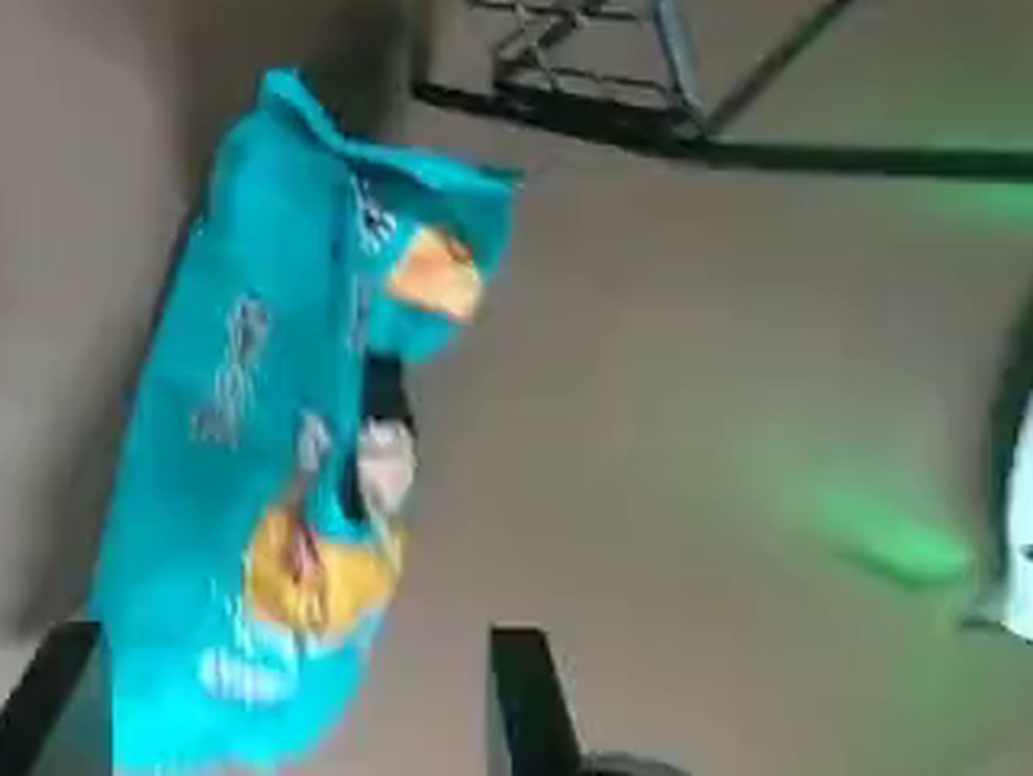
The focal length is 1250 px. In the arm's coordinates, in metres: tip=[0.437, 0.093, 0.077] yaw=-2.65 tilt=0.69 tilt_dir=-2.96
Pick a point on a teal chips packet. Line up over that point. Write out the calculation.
Teal chips packet: at (288, 429)
Going straight down, the gripper lands at: (61, 463)
Offset right in the image: about 0.024 m
Offset up in the image: about 0.011 m
Image right, in the arm's axes = (cos(yaw), sin(yaw)) = (cos(-2.65), sin(-2.65)) = (-0.882, -0.472)
Image up, in the arm's axes = (-sin(yaw), cos(yaw)) = (0.472, -0.882)
Move = offset right * image right + offset up * image up = 0.024 * (-0.882, -0.472) + 0.011 * (0.472, -0.882) = (-0.016, -0.021) m
Goal = tip + move = (0.437, 0.093) + (-0.016, -0.021) = (0.421, 0.072) m
Length of the move = sqrt((-0.016)^2 + (-0.021)^2) = 0.026 m
Lined up already (within 0.02 m)? 0.026 >= 0.02, so no
